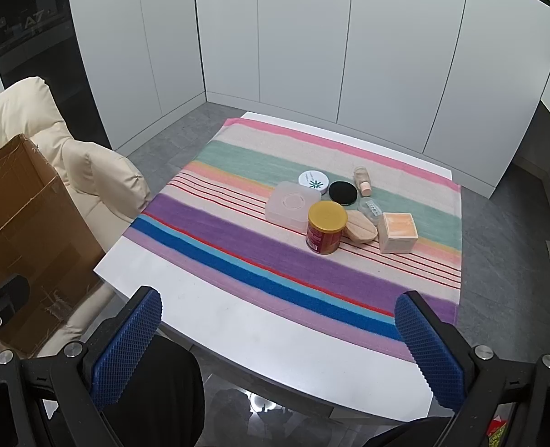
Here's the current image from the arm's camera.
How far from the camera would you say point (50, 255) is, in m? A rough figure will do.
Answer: 0.32 m
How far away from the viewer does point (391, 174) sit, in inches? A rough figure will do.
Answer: 21 in
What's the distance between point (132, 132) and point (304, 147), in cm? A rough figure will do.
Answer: 113 cm
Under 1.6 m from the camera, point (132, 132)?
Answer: yes
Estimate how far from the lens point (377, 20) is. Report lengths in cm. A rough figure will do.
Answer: 88 cm
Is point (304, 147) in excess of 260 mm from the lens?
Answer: yes
